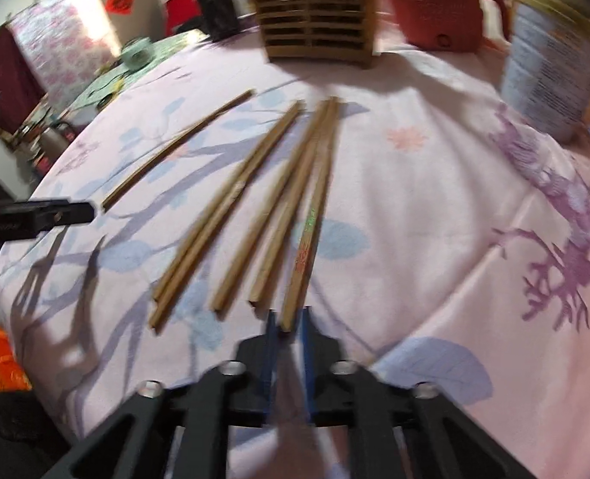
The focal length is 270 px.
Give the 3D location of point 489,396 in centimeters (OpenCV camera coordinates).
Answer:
(9.9, 7.8, 8.8)

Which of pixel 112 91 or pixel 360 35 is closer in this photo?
pixel 360 35

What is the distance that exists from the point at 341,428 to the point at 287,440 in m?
0.025

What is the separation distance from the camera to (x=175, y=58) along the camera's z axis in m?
0.395

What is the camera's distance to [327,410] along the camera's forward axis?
0.064 meters

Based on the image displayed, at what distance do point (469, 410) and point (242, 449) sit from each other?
111 mm

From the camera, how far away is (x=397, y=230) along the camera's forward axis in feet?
0.477

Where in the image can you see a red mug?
[440,13]

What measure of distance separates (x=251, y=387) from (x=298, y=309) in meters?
0.059

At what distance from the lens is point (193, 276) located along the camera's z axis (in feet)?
0.480

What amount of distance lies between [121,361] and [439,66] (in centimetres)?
45.3

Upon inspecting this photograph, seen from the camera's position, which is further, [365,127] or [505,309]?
[365,127]

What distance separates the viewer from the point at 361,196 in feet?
0.529

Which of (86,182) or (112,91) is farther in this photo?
(112,91)

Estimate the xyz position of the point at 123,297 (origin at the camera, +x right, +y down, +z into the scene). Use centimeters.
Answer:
(-11.3, 3.7, 14.4)

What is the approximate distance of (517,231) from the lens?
0.434 ft

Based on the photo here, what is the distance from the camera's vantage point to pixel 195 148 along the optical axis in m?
0.213

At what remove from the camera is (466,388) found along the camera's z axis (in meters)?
0.094
